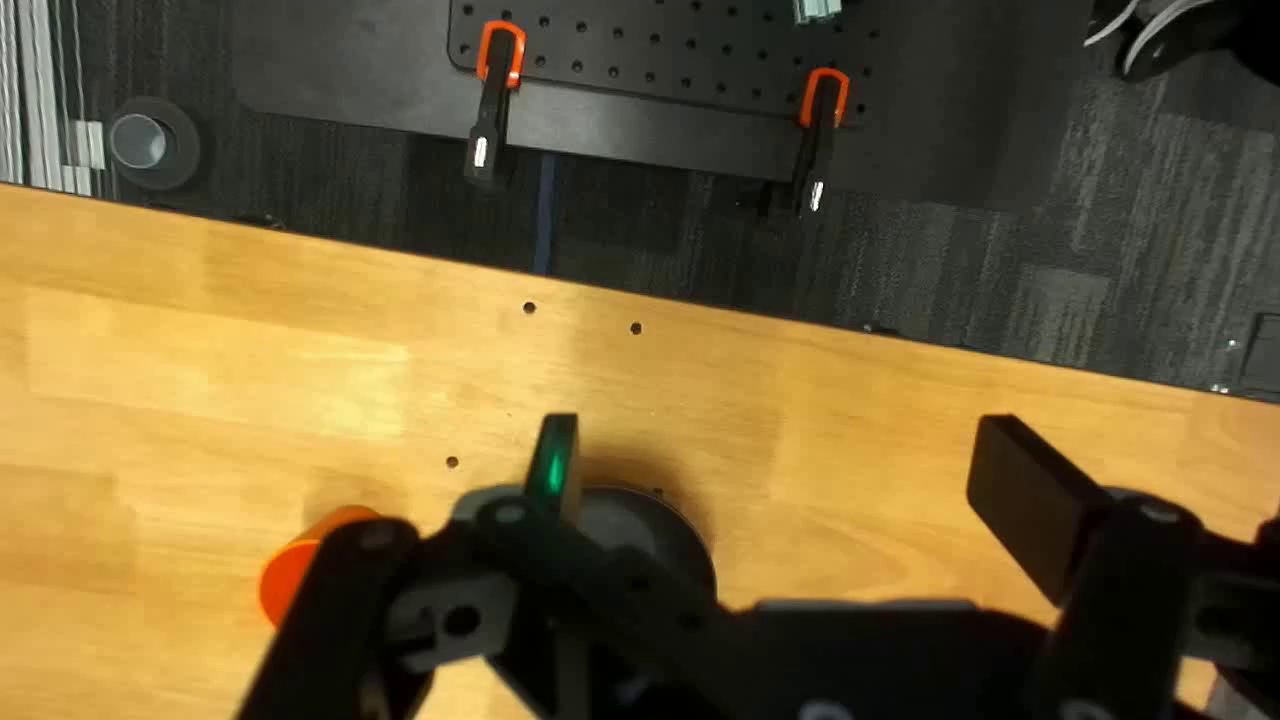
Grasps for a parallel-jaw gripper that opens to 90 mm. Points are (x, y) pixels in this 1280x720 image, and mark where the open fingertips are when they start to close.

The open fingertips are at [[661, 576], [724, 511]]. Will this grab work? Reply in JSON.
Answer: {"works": true}

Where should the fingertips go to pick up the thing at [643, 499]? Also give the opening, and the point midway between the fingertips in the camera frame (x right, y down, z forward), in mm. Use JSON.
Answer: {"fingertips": [[682, 578], [706, 494]], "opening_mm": 72, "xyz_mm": [40, 135, 570]}

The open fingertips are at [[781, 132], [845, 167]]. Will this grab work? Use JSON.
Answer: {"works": true}

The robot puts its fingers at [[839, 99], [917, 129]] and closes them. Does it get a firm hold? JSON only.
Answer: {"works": false, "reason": "finger_hits_object"}

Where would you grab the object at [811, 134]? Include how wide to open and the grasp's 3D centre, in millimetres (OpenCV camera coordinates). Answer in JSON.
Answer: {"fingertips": [[786, 140], [840, 152]], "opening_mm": 40, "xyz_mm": [122, -154, 522]}

